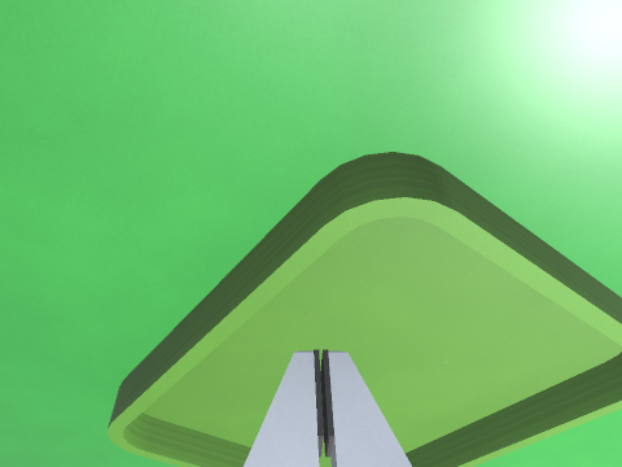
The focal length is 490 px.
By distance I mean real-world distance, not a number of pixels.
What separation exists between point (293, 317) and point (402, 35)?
0.294 ft

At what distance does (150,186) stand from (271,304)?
0.052m

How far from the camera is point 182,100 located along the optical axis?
105mm

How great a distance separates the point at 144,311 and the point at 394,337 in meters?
0.082

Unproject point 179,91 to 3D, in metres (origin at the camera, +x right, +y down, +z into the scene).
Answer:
(-0.028, -0.030, 0.104)

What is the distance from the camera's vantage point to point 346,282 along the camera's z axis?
0.143 meters

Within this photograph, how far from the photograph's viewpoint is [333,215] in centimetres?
10.8

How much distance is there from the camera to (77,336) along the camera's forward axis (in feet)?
0.537

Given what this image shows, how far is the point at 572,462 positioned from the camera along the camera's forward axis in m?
0.244

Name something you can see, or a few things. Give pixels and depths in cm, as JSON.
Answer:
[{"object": "tray", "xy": [401, 324], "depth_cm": 15.8}]

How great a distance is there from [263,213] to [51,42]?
61 mm

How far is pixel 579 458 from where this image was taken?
0.241m

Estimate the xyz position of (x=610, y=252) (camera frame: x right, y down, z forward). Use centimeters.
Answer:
(8.4, 0.5, 14.2)

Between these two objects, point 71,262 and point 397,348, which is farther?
point 397,348

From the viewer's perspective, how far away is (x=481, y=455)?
197 mm

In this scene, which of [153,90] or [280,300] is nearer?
[153,90]

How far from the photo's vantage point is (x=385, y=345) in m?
0.166
